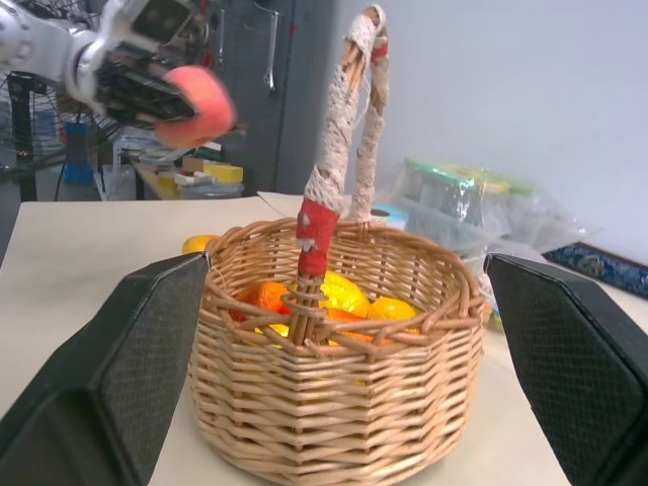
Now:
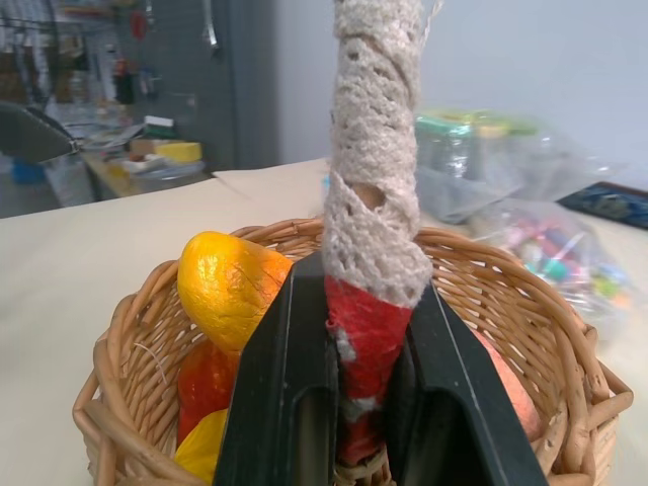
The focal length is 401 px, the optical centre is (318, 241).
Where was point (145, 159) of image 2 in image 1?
[194, 175]
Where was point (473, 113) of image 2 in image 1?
[480, 171]
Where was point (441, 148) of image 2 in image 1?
[450, 196]
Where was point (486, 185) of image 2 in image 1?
[480, 229]
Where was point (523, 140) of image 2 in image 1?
[520, 199]
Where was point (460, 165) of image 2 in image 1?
[463, 211]
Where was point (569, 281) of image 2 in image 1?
hidden
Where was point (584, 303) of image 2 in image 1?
hidden
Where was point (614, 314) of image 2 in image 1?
hidden
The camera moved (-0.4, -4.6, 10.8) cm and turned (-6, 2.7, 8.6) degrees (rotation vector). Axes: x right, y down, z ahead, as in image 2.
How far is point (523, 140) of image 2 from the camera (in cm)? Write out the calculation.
Match in image 1: (520, 199)
Lens distortion: small
Corrected for the turn = (520, 199) rotated by (6, -2.7, -8.6) degrees = (489, 129)
Shift in x = 489 - 523 = -34 px
Pixels from centre = 489 - 318 = 171 px
Depth = (focal length × move right - pixels from centre × move ahead) / shift = (401 × (-0.4) - 171 × 10.8) / (-34) = (-160.4 - 1846.8) / (-34) = -2007.2 / (-34) = 59.0 cm
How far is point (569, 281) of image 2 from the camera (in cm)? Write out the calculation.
Match in image 1: hidden, so can't triangulate
Depth by eye ≈ 36.4 cm
